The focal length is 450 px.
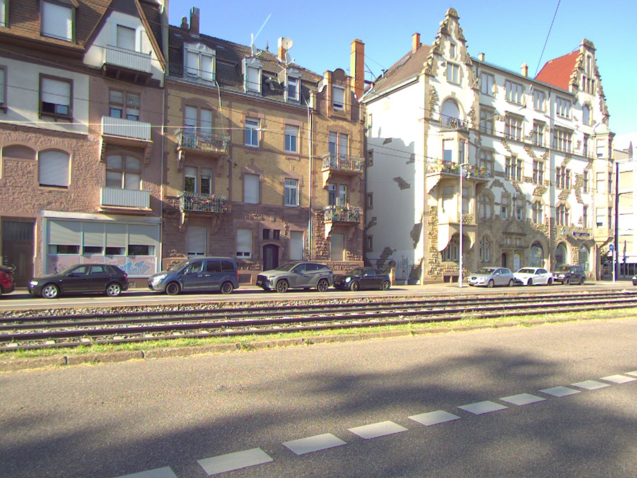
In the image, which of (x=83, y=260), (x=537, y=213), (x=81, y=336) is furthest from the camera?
(x=537, y=213)

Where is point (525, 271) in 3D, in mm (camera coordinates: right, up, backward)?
(16352, -2544, -37679)

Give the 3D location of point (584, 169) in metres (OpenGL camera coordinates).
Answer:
(28.17, 7.01, -51.57)

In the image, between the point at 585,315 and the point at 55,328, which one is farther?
the point at 585,315

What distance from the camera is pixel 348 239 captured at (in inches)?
1290

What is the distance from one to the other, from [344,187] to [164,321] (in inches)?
924

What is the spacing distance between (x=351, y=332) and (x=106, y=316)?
7.54 metres

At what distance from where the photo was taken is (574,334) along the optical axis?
9.39 metres

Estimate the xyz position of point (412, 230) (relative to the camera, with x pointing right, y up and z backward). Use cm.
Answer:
(749, 60, -3747)

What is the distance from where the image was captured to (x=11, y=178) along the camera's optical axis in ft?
69.4

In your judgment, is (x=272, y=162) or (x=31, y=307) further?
(x=272, y=162)

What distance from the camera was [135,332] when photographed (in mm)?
9546

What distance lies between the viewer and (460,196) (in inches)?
1513

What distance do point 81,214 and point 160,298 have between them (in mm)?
9998

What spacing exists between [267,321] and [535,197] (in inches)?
1643

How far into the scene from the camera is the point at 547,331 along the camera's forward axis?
991cm

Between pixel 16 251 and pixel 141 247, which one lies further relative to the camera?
pixel 141 247

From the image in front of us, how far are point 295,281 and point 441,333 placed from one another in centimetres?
1622

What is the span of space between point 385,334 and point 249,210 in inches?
828

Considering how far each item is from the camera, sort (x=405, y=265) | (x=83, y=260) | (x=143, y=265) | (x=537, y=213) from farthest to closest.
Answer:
(x=537, y=213) > (x=405, y=265) > (x=143, y=265) > (x=83, y=260)

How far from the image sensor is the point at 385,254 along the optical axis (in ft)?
131

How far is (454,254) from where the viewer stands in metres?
39.5

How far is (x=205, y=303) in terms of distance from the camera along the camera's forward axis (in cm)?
1475
